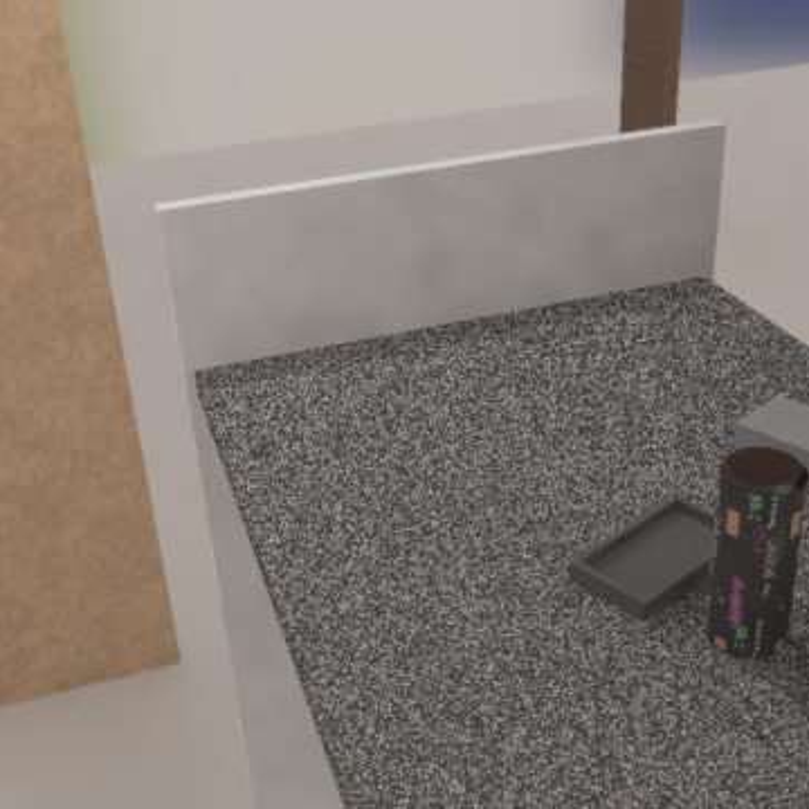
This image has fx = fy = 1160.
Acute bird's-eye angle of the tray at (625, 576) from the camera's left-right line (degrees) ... 41°
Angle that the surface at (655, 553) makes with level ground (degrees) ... 0°
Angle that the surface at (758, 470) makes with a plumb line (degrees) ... 90°
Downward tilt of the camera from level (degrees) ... 29°
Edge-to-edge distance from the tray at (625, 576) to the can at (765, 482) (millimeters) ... 28 mm
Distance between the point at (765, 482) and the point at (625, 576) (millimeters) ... 164 mm
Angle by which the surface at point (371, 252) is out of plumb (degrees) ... 0°
